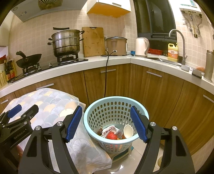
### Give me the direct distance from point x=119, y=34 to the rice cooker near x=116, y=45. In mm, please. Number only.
473

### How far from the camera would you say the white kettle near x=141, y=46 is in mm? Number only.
807

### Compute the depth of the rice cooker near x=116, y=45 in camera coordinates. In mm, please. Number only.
861

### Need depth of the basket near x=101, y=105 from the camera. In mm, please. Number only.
423

